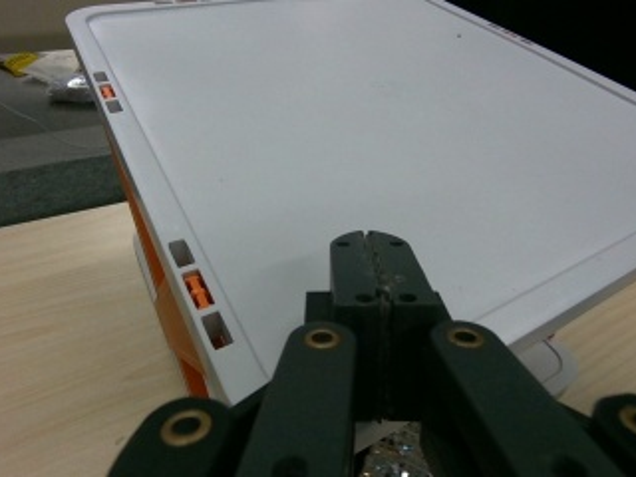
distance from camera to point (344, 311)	76 mm
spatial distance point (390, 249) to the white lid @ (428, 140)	91 mm
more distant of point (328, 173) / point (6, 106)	Point (6, 106)
